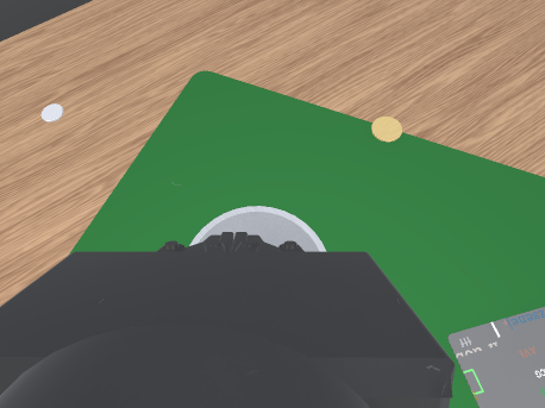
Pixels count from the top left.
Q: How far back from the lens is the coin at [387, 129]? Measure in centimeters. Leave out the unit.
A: 30.3
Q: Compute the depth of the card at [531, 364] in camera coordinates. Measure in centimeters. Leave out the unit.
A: 22.9
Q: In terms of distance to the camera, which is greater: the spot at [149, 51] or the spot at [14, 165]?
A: spot at [149, 51]
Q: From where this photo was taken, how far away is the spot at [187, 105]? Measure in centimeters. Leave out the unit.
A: 32.2
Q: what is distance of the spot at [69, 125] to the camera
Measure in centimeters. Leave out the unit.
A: 31.7
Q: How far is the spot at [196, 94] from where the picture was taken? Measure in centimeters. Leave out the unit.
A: 32.7
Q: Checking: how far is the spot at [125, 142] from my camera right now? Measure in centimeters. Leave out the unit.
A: 30.7
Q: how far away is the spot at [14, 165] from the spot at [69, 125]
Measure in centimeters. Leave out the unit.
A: 5.8
